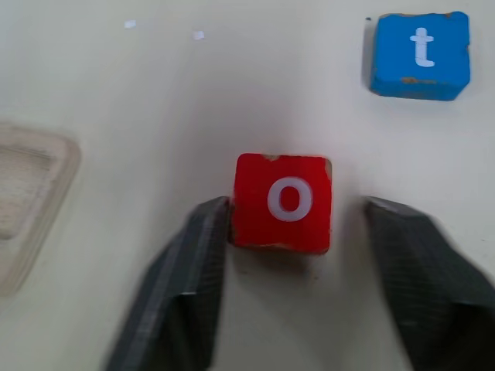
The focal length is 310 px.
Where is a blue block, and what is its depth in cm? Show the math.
Position in the image: (421, 50)
Opposite edges: (374, 56), (468, 56)
Apparent size = 468 - 374 = 94 px
True size ≈ 3.1 cm
Depth = focal length * true size / apparent size = 310 * 3.1 / 94 = 10.2 cm
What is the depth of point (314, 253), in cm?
9.2
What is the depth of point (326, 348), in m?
0.089
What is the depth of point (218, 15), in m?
0.139
